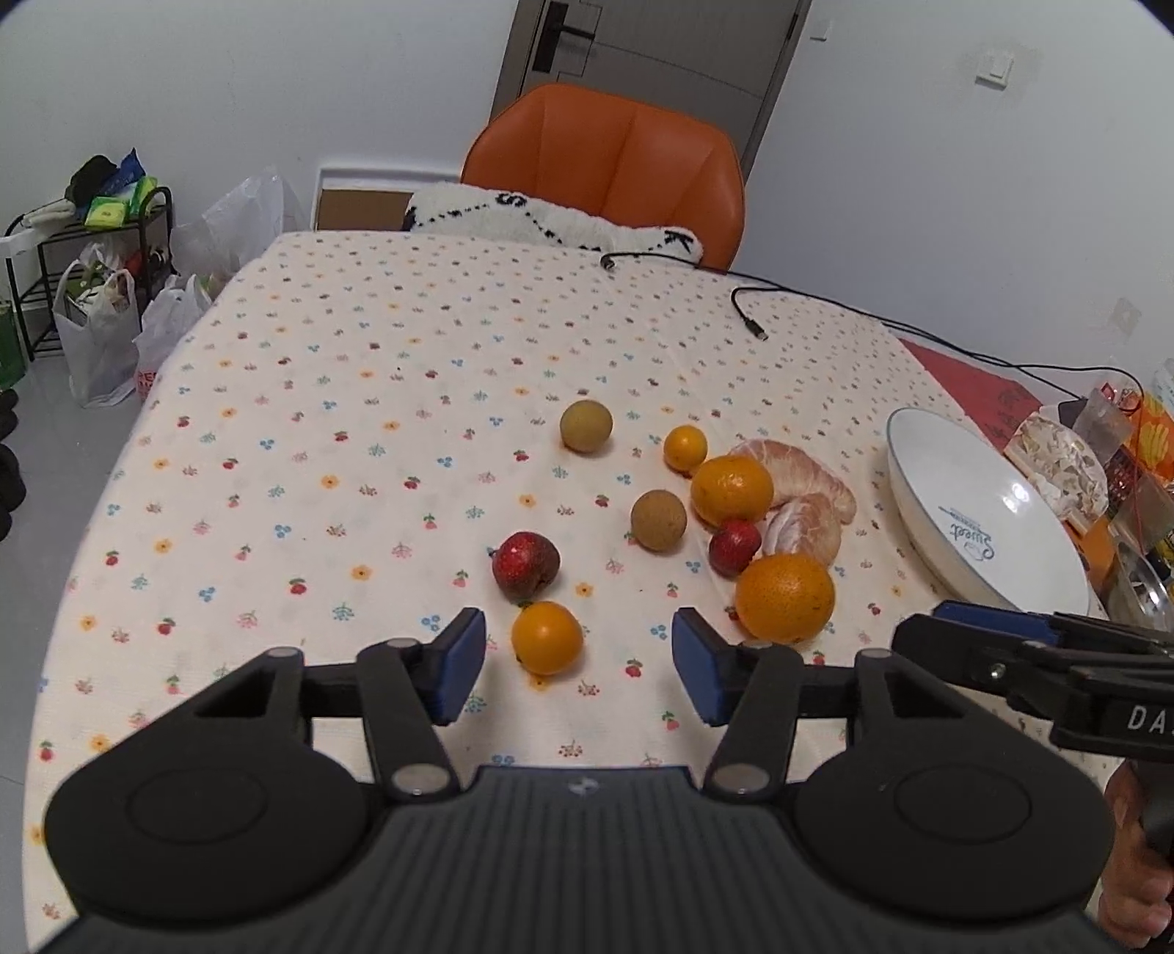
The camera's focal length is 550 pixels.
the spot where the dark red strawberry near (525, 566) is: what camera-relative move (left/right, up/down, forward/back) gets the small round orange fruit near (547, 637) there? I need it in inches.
left: 0.4 / up: 0.9 / forward: 0.7
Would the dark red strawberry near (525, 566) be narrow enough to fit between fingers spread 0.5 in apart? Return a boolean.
false
